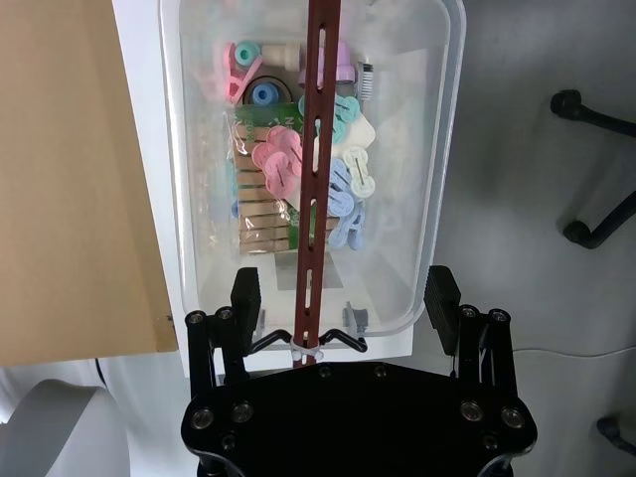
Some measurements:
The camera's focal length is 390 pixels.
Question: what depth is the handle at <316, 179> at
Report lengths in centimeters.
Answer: Looks like 25.2 cm.

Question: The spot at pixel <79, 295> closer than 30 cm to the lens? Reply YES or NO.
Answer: NO

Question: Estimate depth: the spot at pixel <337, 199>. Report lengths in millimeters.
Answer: Depth: 387 mm.

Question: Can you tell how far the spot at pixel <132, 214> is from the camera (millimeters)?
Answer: The camera is 463 mm from the spot at pixel <132, 214>.

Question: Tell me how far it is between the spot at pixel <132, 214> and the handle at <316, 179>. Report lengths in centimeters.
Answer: Looks like 30.5 cm.

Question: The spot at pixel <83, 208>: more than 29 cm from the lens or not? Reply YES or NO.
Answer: YES

